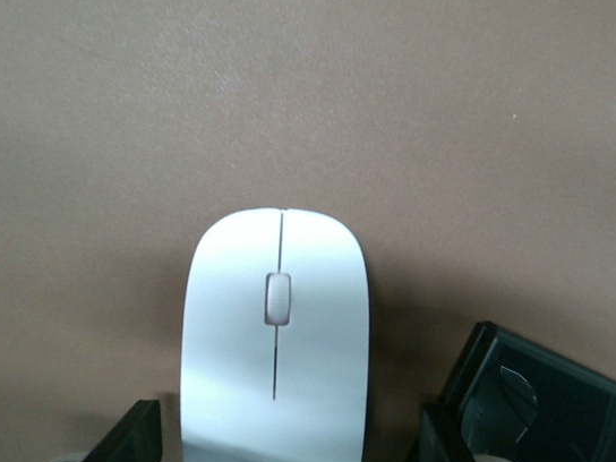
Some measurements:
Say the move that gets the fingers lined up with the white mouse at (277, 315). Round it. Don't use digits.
Zero centimetres to the left; four centimetres up.
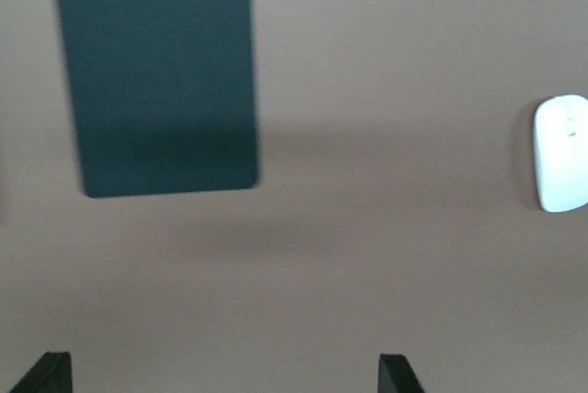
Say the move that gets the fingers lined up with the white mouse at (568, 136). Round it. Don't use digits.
Thirty centimetres to the right; seven centimetres up.
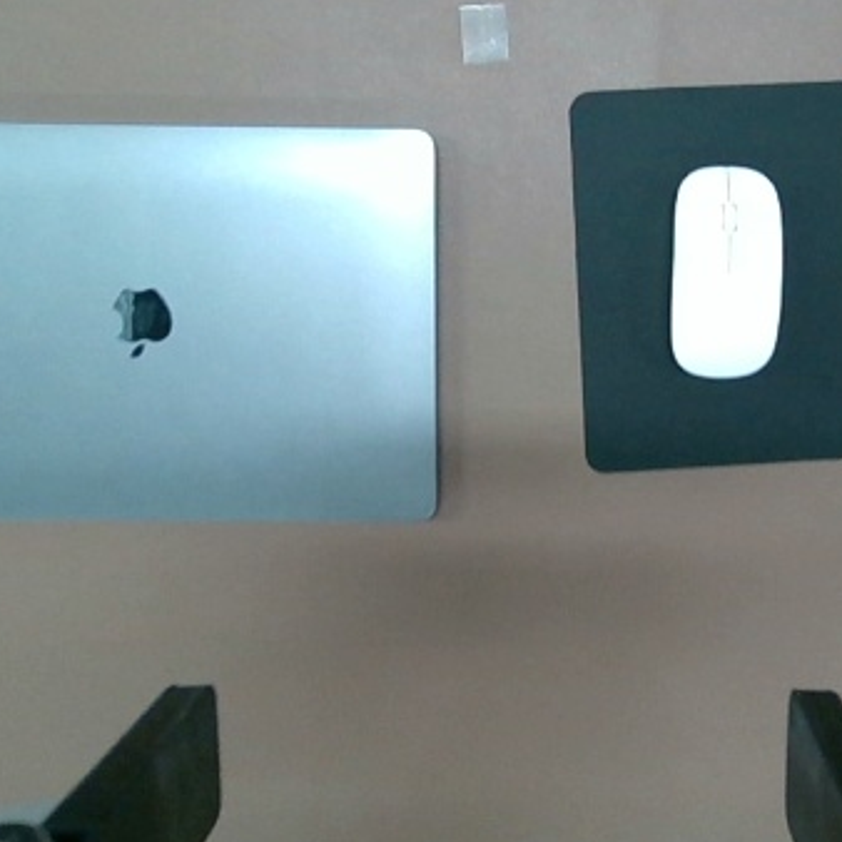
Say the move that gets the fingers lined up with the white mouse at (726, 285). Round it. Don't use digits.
Ten centimetres to the right; six centimetres up.
